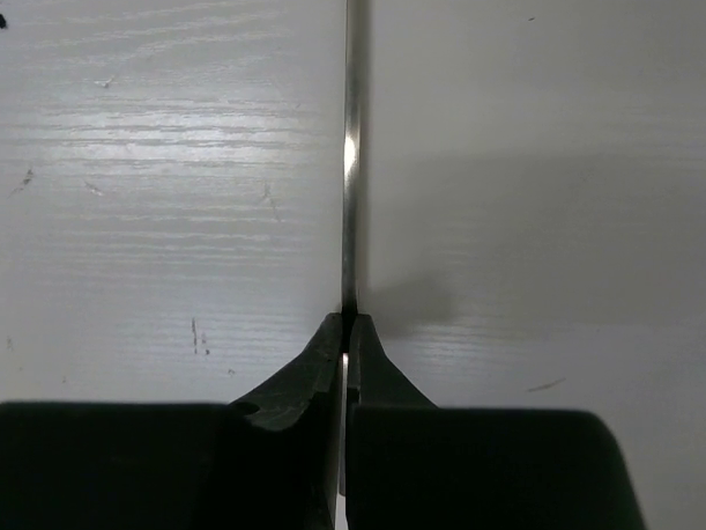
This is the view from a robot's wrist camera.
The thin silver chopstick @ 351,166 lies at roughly 13.5 centimetres from the camera.
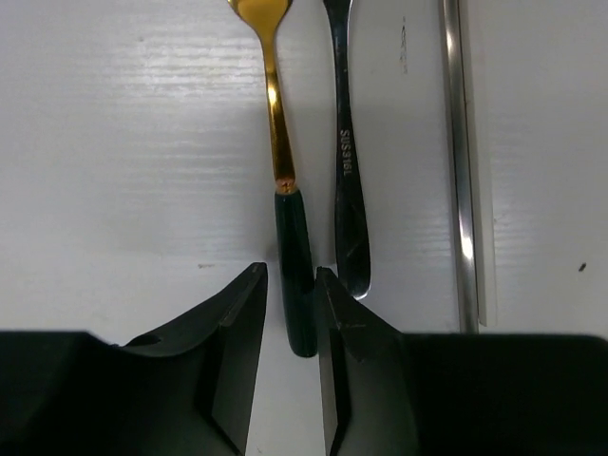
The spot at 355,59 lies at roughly 12.2 centimetres from the camera.
